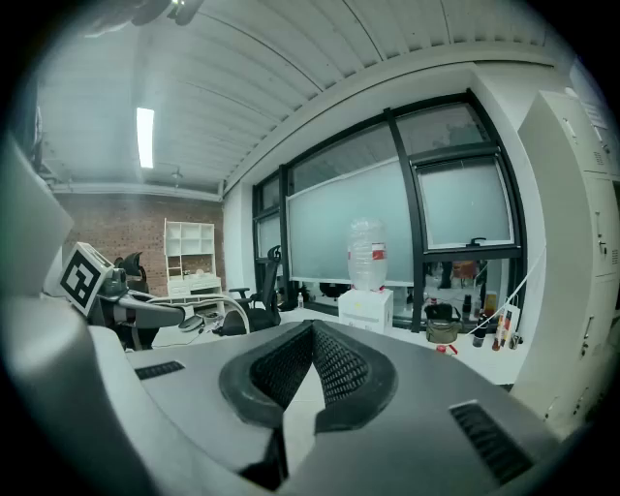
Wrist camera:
camera proximity the spot at (x=259, y=149) vs the spot at (x=294, y=116): the spot at (x=294, y=116)
the spot at (x=316, y=296) distance to camera: 2.0 m
closest to lens, the spot at (x=292, y=176) or the spot at (x=219, y=201): the spot at (x=292, y=176)
